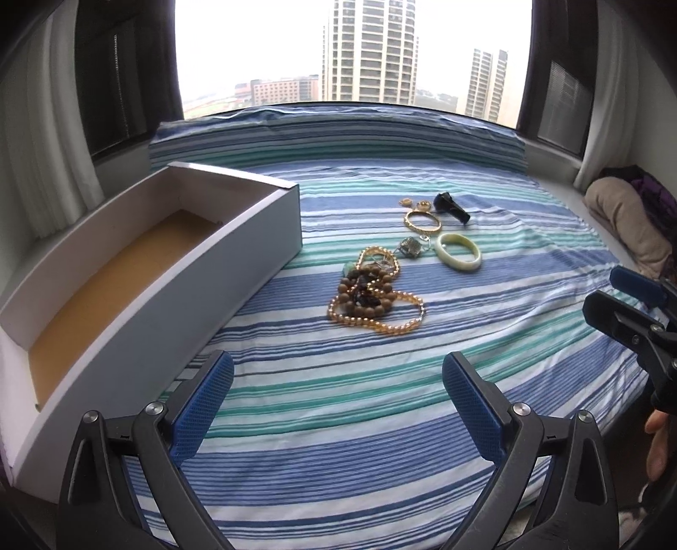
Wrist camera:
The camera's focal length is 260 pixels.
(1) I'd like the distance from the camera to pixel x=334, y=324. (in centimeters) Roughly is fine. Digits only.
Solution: 28
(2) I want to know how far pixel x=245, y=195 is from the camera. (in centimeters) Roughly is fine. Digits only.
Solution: 33
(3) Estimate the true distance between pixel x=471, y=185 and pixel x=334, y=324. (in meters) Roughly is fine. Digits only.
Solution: 0.53
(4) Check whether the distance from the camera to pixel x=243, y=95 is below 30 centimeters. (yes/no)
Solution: no
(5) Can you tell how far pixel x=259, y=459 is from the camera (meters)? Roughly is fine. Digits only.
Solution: 0.18
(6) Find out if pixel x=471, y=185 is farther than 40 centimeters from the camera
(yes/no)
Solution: yes
